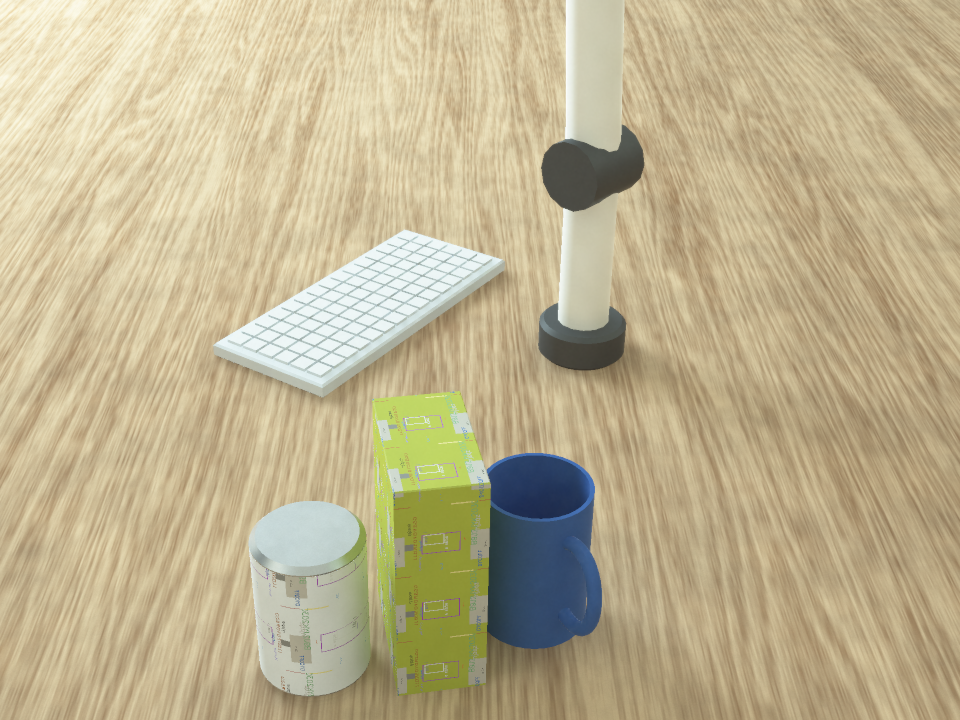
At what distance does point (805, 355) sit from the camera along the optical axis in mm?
1240

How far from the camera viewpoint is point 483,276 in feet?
4.405

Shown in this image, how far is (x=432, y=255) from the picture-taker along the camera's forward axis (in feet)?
4.509

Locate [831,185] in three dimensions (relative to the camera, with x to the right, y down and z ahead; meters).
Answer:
(0.425, -0.211, 1.586)

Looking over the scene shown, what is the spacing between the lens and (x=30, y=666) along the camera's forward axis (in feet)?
2.874

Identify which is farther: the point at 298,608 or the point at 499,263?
the point at 499,263

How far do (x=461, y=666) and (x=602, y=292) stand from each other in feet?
1.449

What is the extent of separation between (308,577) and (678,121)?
3.696 feet

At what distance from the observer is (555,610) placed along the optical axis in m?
0.883

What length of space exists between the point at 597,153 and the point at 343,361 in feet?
0.969

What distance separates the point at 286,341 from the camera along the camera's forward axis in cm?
121.3

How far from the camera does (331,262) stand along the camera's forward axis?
138.9 cm

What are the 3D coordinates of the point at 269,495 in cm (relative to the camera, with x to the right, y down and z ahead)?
(-16.7, 10.8, 104.1)

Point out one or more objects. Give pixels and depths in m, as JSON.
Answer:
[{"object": "mug", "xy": [541, 552], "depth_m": 0.854}, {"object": "keyboard", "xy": [358, 312], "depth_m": 1.263}]

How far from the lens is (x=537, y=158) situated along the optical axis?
1643mm

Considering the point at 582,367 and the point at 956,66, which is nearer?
the point at 582,367

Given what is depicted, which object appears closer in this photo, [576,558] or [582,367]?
[576,558]

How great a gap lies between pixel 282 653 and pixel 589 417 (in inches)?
15.88
